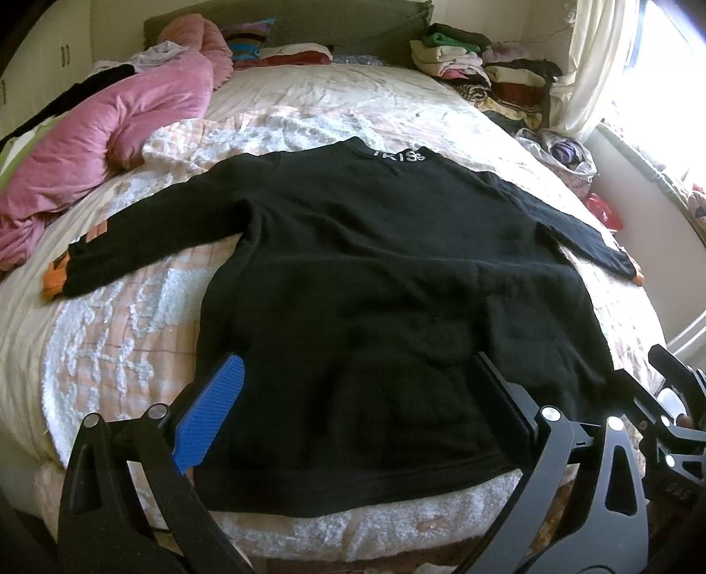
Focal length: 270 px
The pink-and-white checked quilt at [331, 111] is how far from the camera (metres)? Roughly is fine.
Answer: 0.58 metres.
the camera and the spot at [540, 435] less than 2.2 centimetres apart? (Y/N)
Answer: N.
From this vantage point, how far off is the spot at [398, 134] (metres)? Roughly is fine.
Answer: 0.51 metres.
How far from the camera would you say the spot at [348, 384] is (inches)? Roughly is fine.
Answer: 7 inches.
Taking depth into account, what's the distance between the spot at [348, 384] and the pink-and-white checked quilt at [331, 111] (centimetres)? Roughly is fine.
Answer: 63 centimetres.
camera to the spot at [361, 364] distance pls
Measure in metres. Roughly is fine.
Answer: 0.19 metres.
